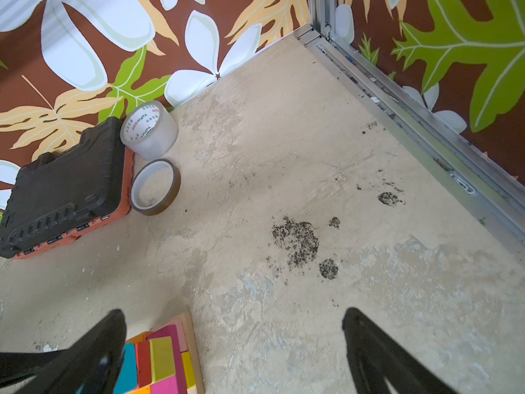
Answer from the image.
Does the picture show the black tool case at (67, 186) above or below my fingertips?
The black tool case at (67, 186) appears above the fingertips in the picture.
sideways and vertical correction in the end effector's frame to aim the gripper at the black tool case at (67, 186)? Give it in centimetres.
The sideways and vertical offset from the gripper's axis to the black tool case at (67, 186) is 27.5 centimeters left and 6.9 centimeters down.
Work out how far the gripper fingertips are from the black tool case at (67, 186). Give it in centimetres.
From the fingertips, the distance to the black tool case at (67, 186) comes to 40.0 centimeters.
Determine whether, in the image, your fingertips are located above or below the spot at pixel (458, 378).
In the image, the fingertips are above the spot at pixel (458, 378).
